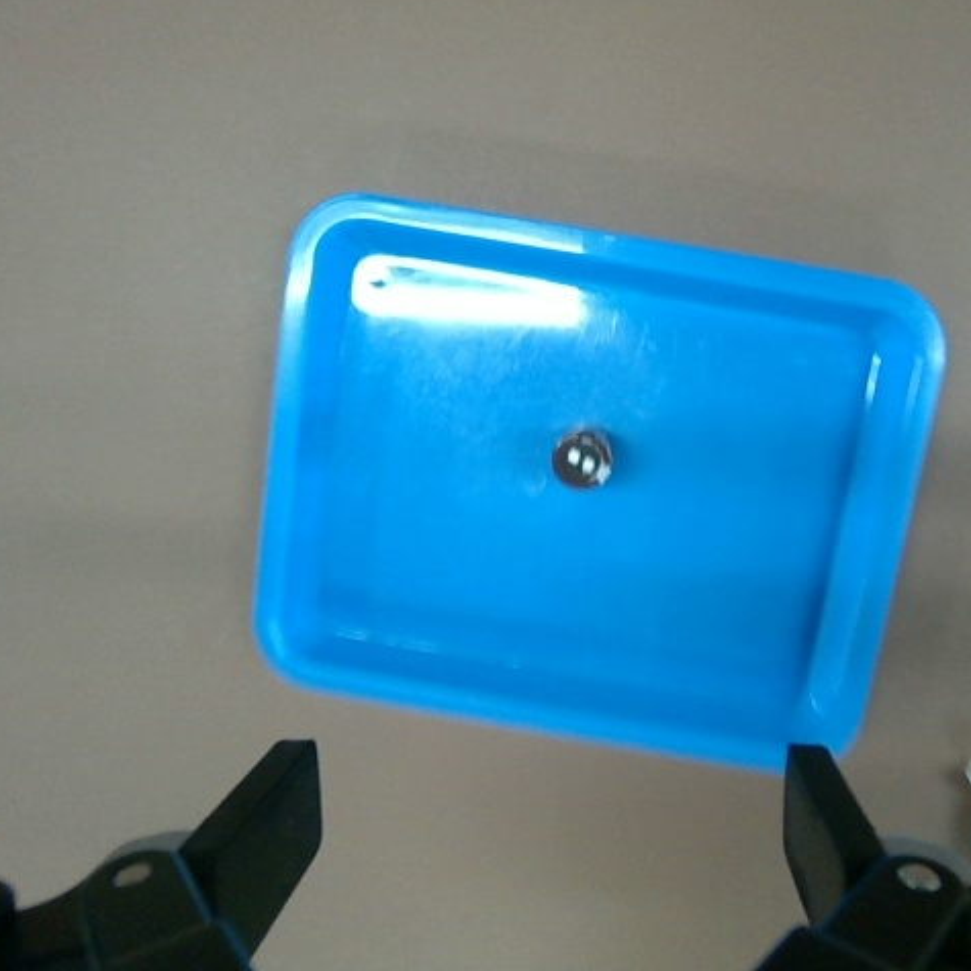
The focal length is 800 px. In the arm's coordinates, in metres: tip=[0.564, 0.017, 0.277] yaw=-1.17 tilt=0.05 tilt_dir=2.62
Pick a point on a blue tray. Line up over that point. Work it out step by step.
Blue tray: pixel (861, 602)
Spot straight below the gripper: (604, 539)
Error right in the picture ≈ 0.136 m
Error up in the picture ≈ -0.030 m
Picture right, in the arm's axes = (cos(yaw), sin(yaw)) = (cos(-1.17), sin(-1.17)) = (0.390, -0.921)
Picture up, in the arm's axes = (-sin(yaw), cos(yaw)) = (0.921, 0.390)
Move = error right × picture right + error up × picture up = 0.136 × (0.390, -0.921) + (-0.030) × (0.921, 0.390) = (0.025, -0.137) m
Goal = tip + move = (0.564, 0.017) + (0.025, -0.137) = (0.589, -0.120) m
Length of the move = √(0.025² + (-0.137)²) = 0.139 m
Already lined up (within 0.02 m)? 0.139 ≥ 0.02, so no
